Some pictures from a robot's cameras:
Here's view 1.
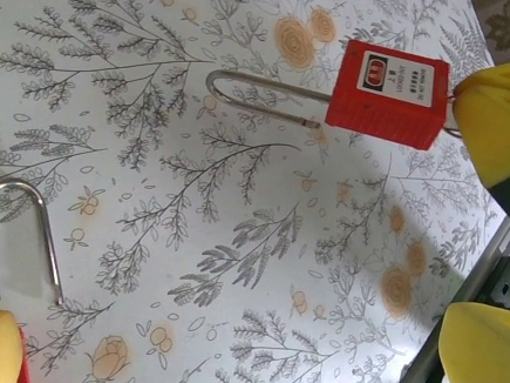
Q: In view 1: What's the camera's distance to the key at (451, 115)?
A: Depth: 20.0cm.
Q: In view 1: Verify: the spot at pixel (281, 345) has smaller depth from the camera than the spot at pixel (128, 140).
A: no
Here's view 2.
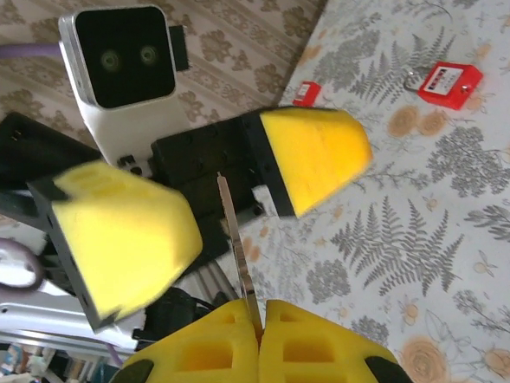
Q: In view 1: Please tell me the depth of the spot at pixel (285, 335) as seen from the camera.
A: Roughly 28.1cm from the viewpoint.
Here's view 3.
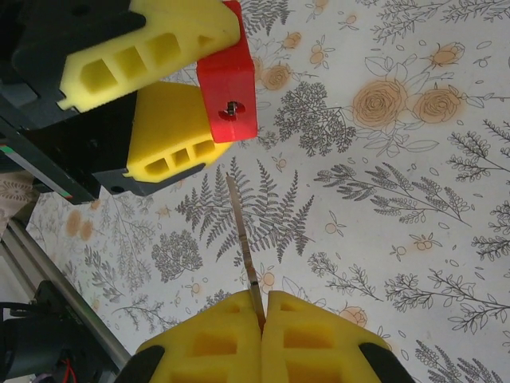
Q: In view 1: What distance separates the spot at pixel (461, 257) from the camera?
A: Maybe 43.9cm.
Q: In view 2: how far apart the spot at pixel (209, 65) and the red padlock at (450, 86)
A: Straight line: 51.6cm.
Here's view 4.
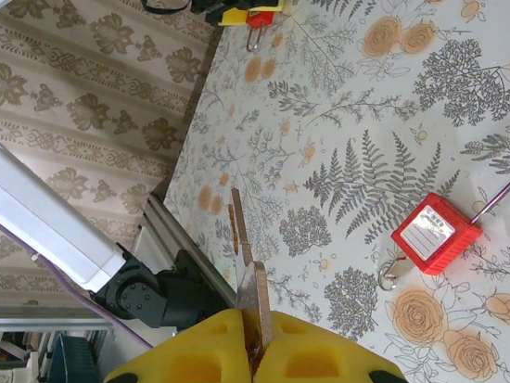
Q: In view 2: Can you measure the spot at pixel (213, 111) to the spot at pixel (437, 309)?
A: Close to 59.4cm.
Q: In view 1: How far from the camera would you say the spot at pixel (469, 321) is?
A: I'd say 8.8cm.
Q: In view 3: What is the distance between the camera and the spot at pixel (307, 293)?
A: Around 23.7cm.
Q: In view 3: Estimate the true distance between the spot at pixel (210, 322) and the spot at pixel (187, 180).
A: They're about 27.5cm apart.
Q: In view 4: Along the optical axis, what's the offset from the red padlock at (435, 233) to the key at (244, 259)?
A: Close to -15.8cm.
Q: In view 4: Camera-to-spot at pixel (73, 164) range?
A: About 65.7cm from the camera.
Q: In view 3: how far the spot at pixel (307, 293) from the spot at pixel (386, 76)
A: It's about 17.9cm.
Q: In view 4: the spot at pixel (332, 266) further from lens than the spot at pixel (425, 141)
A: yes
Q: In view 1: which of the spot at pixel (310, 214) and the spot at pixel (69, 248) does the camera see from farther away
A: It would be the spot at pixel (310, 214).
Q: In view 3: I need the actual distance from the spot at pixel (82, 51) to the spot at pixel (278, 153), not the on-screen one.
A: It comes to 20.4cm.
